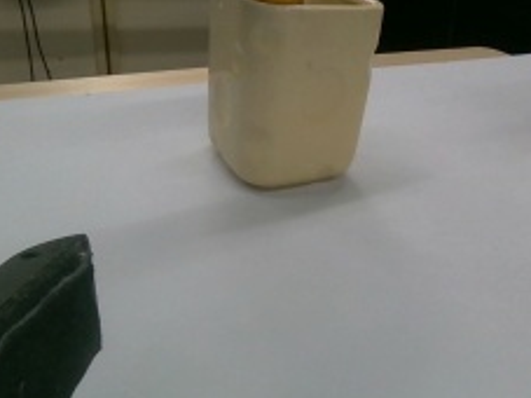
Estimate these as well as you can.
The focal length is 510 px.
Q1. Quick one: is the cup under 19 centimeters wide? Return a boolean.
A1. true

Q2. Report the depth value at the cup. Measure in cm.
A2. approximately 26.2 centimeters

